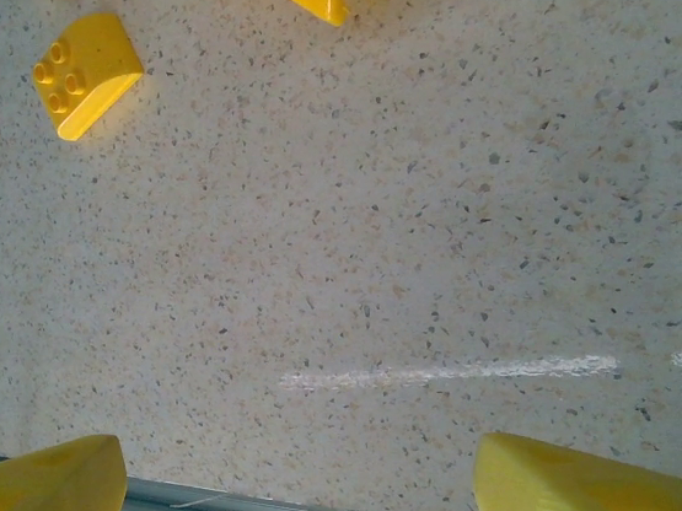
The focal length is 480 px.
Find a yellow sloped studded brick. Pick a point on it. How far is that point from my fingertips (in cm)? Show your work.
Where the fingertips would meet: pixel (297, 457), depth: about 9.3 cm
Yellow sloped studded brick: pixel (86, 76), depth: about 22.1 cm
Forward = object depth - fingertip depth = 22.1 - 9.3 = 12.8 cm
Right of the fingertips: about -9.6 cm
Down from the fingertips: about -12.8 cm
Total distance = sqrt(forward^2 + right^2 + down^2) = sqrt(12.8^2 + (-9.6)^2 + (-12.8)^2) = 20.5 cm
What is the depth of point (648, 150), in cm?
14.4
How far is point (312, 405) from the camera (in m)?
0.230
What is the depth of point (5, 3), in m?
0.264
